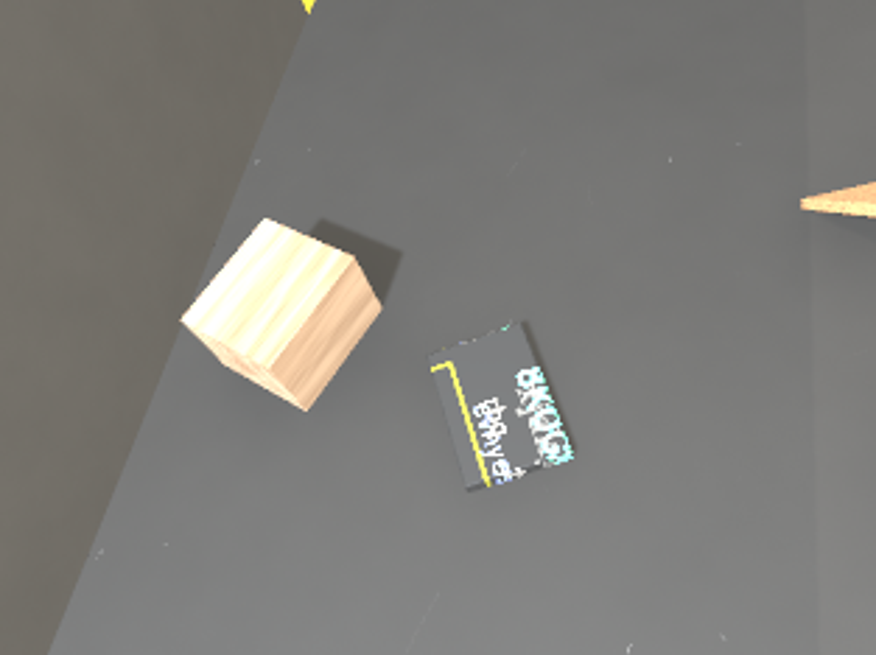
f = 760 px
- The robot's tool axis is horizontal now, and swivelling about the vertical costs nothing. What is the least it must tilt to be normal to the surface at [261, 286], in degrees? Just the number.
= 90
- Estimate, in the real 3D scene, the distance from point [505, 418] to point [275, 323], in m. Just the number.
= 0.090
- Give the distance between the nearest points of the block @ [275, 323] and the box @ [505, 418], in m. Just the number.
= 0.033
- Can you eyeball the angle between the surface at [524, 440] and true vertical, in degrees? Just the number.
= 90
